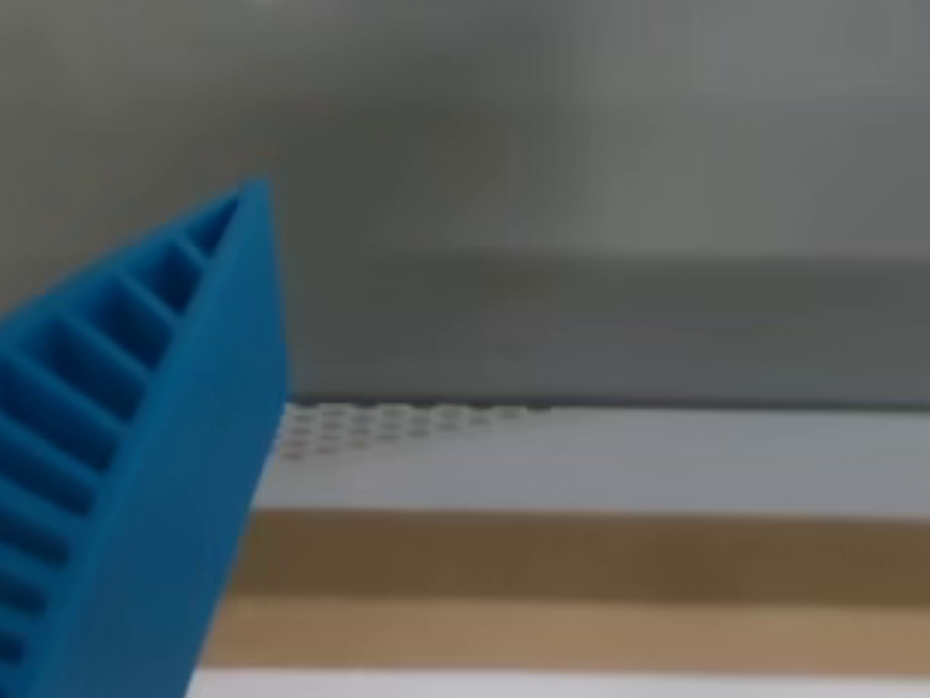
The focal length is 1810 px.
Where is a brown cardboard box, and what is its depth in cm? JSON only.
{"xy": [332, 591], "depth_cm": 29.1}
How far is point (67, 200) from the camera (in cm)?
32.8
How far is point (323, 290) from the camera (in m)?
0.335
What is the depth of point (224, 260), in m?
0.135
